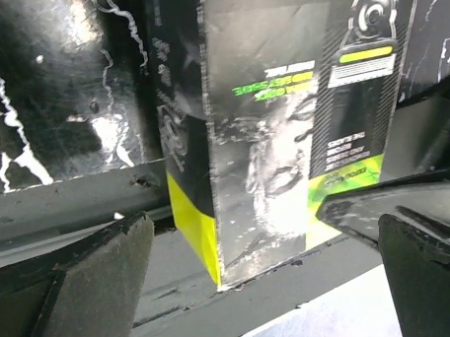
* **tool tip to the box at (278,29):** 2.8 in.
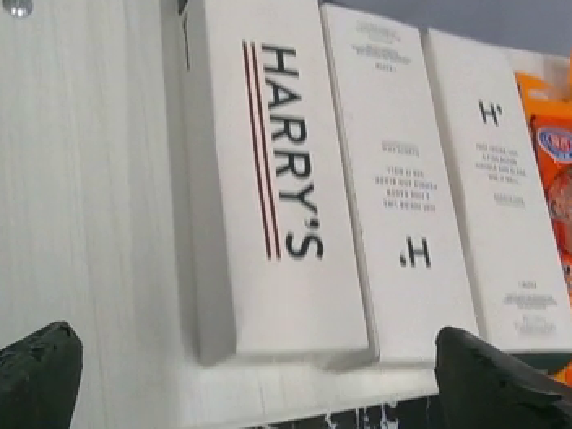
* **tool tip to the slim white cardboard box at (525,320):** 6.8 in.
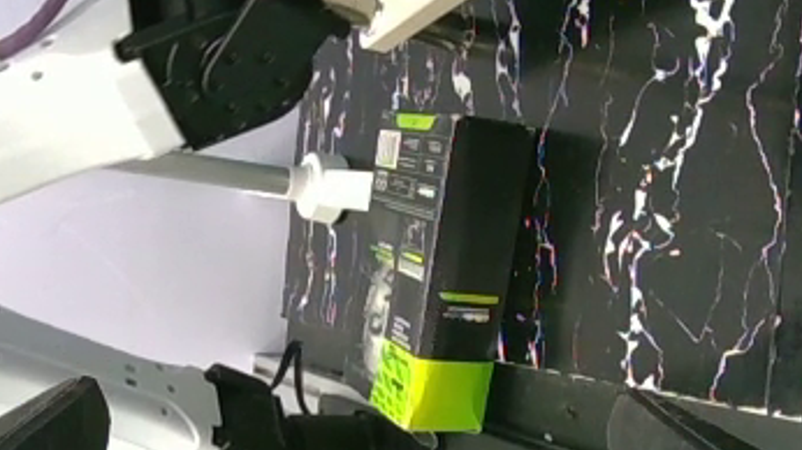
* **tool tip to the box at (439,226):** 14.2 in.
